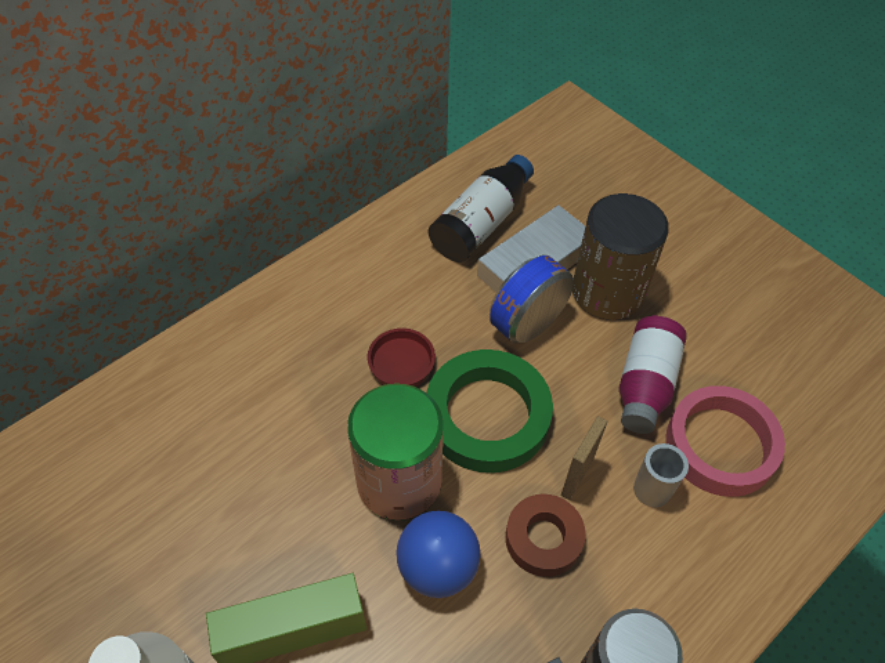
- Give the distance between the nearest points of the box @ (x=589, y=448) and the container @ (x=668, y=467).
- 3.9 centimetres
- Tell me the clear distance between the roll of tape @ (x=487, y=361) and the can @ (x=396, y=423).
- 0.9 centimetres
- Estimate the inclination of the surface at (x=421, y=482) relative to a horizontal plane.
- 90 degrees
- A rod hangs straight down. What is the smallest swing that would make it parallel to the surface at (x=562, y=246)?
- 89 degrees
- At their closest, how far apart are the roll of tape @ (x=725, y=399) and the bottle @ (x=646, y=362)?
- 0.6 centimetres
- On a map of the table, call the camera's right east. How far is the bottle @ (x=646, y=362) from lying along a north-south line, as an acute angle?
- 18 degrees
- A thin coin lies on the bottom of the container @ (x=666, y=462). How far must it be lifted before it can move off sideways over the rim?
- 5.1 centimetres
